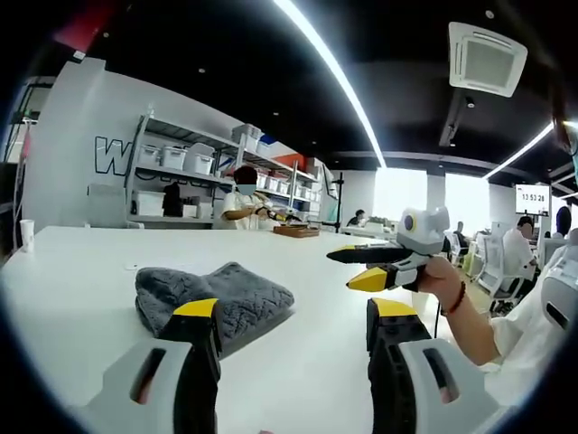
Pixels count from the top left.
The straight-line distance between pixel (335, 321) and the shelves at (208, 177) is 7.8 feet.
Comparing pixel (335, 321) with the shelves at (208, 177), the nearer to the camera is pixel (335, 321).
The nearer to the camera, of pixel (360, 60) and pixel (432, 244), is pixel (432, 244).
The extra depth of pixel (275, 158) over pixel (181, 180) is 5.7 feet.
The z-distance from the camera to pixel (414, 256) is 0.8 feet.
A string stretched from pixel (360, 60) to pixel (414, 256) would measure 8.8 feet.
